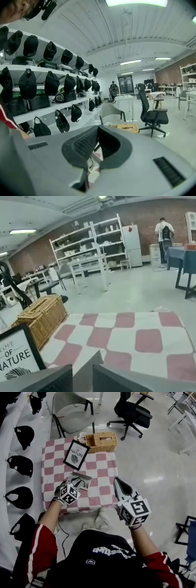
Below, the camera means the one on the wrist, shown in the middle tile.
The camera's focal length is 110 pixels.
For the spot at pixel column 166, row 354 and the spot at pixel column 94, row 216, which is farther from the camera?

the spot at pixel column 94, row 216

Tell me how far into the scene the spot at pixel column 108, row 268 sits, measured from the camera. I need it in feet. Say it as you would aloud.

fourteen feet

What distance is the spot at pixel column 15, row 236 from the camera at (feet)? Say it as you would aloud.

twelve feet

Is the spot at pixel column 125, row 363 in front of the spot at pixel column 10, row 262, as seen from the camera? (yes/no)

yes

